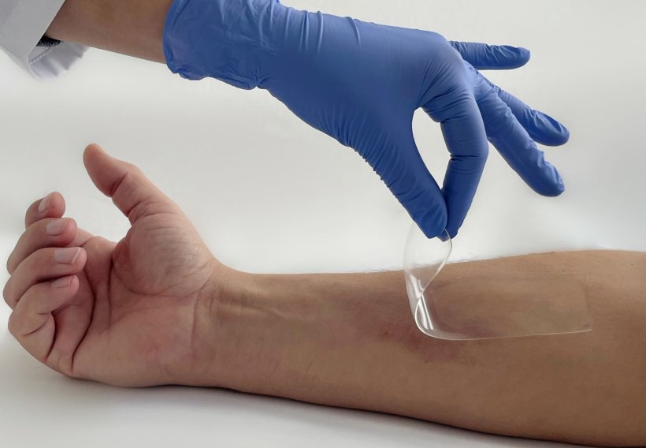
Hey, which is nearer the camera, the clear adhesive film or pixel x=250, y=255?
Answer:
The clear adhesive film.
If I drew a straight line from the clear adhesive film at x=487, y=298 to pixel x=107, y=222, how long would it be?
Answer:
About 362 mm.
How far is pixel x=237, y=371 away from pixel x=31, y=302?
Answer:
About 124 mm.
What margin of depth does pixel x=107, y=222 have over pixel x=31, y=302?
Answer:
About 231 mm.
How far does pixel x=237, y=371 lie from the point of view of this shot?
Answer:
About 637 mm.
